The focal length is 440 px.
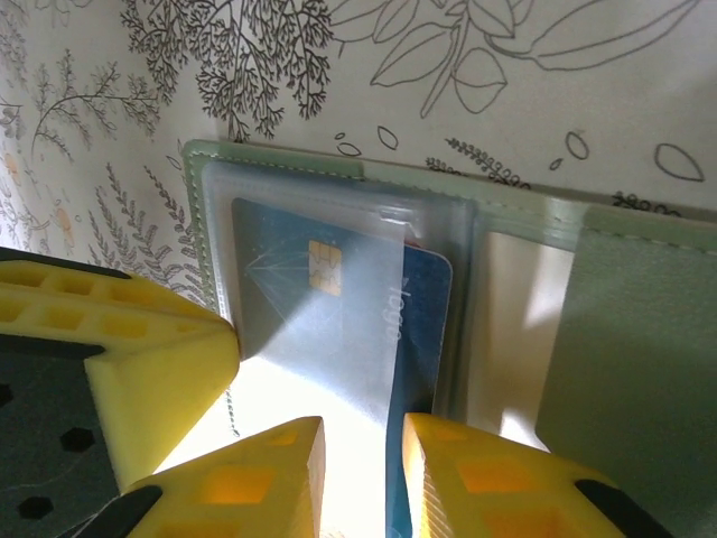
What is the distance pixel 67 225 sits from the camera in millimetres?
212

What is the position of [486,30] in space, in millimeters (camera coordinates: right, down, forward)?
(20, -37, 68)

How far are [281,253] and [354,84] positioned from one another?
3.9 centimetres

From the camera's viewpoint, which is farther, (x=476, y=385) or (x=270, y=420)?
(x=270, y=420)

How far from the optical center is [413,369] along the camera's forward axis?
0.086 metres

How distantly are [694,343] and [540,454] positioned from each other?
0.028m

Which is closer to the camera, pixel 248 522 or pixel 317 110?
pixel 248 522

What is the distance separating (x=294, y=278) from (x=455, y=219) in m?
0.040

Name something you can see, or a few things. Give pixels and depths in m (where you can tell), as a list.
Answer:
- card holder (627,370): 0.070 m
- clear sleeve (336,370)
- worktop (503,101): 0.070 m
- blue credit card (303,280): 0.096 m

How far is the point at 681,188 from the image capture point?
60mm

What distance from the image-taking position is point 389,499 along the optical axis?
0.340 ft

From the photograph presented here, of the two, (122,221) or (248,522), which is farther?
(122,221)

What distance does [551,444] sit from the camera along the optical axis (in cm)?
8.2

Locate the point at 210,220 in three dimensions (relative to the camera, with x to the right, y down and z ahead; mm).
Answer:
(-39, -12, 112)

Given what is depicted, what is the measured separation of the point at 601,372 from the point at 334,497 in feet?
0.296

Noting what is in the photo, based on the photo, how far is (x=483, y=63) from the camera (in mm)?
70

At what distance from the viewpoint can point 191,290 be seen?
0.514 feet

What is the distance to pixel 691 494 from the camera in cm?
7.0
